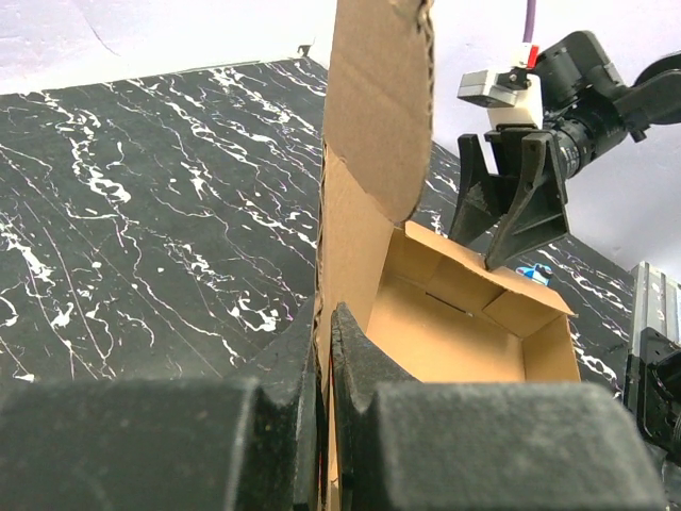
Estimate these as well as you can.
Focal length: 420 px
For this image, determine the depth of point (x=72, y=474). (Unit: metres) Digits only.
0.029
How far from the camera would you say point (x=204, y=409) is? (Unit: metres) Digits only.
0.032
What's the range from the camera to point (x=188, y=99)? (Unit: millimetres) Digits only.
560
